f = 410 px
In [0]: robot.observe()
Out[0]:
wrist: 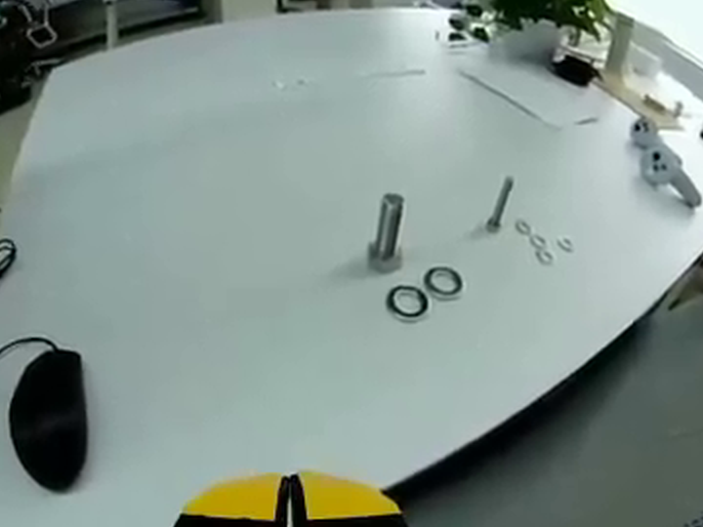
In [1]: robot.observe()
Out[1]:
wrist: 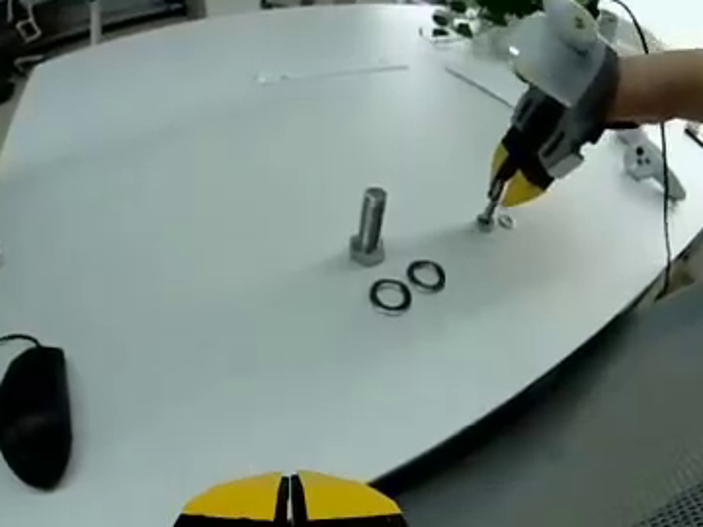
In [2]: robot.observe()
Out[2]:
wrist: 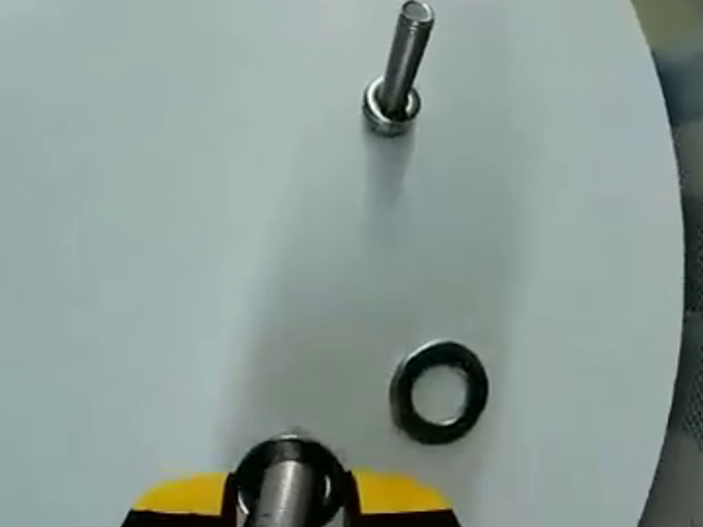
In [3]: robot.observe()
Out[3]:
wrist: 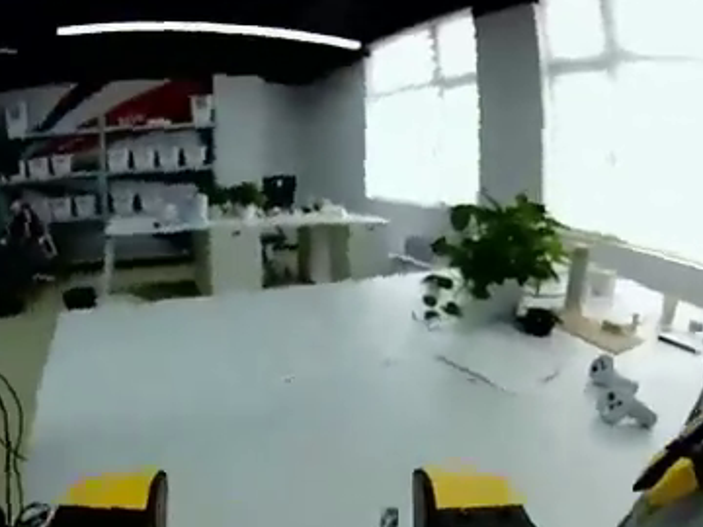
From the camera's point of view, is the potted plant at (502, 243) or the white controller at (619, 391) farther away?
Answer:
potted plant
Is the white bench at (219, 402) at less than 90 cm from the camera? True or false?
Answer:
true
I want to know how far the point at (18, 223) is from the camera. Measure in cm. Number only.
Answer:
356.1
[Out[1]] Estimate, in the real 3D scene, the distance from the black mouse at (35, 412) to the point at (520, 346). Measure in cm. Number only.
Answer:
38.1
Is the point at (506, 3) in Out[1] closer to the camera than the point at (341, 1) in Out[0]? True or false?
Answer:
true
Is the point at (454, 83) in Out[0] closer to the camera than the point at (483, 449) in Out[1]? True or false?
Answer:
false
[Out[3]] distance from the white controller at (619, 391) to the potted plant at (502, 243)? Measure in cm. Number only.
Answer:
55.6
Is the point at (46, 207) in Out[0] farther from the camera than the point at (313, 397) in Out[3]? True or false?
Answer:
false
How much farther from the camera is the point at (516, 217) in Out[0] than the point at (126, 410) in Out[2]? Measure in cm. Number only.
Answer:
30.6
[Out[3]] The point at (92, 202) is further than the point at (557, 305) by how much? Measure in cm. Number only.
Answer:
336.6
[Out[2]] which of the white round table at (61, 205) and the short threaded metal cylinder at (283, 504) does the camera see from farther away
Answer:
white round table
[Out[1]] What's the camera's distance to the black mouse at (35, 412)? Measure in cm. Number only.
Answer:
21.0
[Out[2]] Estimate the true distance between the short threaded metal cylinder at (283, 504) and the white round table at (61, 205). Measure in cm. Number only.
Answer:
14.9
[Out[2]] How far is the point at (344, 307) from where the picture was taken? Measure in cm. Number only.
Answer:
14.7
